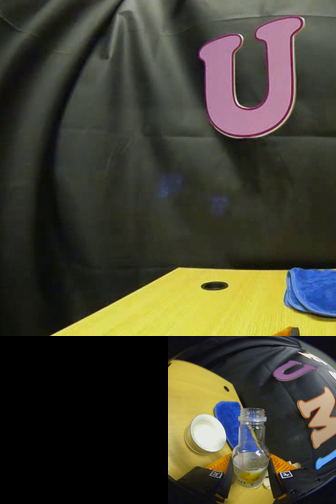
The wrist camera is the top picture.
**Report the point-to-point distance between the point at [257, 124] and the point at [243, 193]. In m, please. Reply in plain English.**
Around 0.177 m.

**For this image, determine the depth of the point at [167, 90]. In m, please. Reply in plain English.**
I'd say 0.750 m.

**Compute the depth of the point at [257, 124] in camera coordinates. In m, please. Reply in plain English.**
I'd estimate 0.621 m.

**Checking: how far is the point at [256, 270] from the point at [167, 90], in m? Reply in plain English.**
Straight line: 0.556 m.

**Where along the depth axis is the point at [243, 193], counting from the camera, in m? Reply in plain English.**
The depth is 0.626 m.

